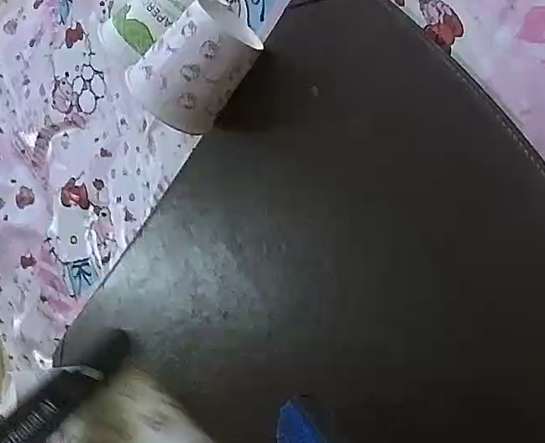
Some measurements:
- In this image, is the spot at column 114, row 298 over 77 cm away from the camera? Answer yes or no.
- no
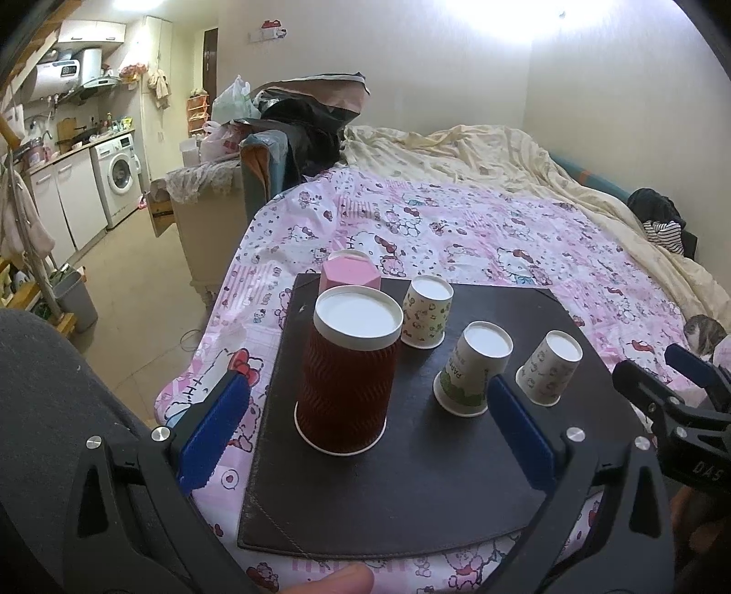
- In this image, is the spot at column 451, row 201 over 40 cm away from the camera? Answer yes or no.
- yes
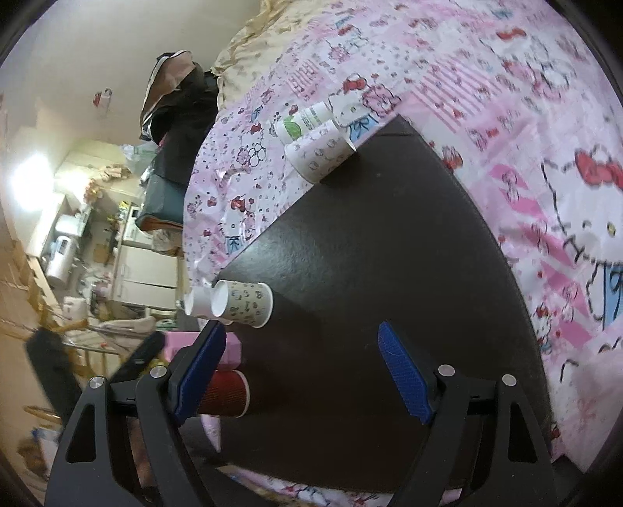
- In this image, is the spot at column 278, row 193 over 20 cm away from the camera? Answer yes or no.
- yes
